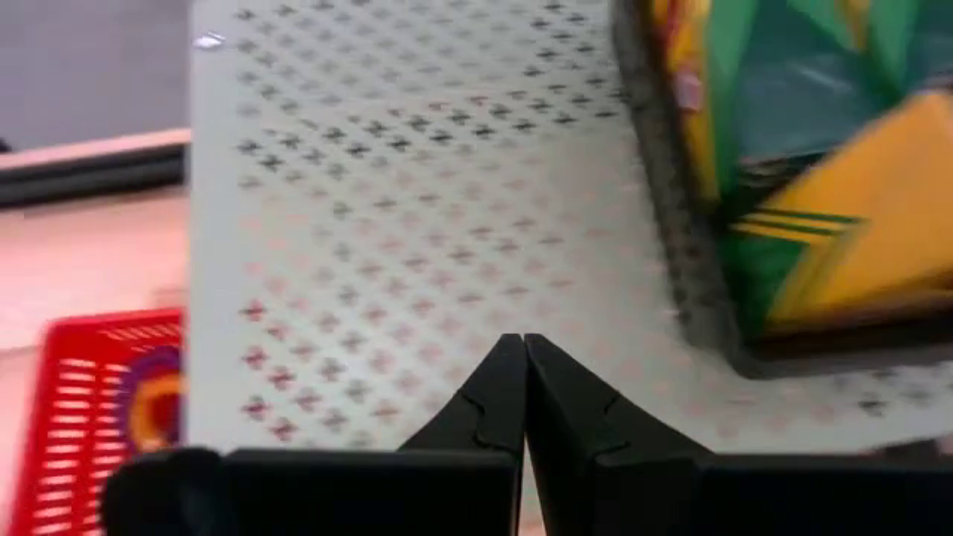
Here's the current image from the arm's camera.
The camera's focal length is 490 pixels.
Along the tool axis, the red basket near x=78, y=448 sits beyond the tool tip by 9.8 cm.
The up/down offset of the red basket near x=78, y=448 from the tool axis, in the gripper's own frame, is 11.4 cm down.
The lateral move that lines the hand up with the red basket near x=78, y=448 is 21.2 cm left.
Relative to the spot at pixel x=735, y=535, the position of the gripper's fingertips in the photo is higher.
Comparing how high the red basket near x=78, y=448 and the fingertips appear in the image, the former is lower.
